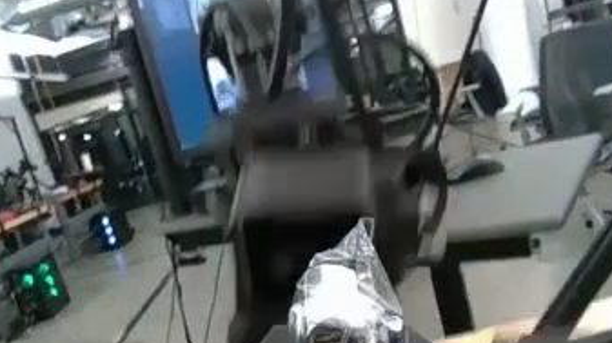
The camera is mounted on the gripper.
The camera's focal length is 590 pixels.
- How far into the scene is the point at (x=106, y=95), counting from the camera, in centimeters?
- 576.7 centimeters
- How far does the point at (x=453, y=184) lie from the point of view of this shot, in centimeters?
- 115.2 centimeters
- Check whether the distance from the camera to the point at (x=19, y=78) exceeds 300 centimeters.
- yes
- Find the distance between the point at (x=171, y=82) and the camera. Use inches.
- 42.7 inches
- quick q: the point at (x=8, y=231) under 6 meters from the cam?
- yes
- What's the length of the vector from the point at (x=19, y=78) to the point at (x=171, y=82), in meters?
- 5.155 meters
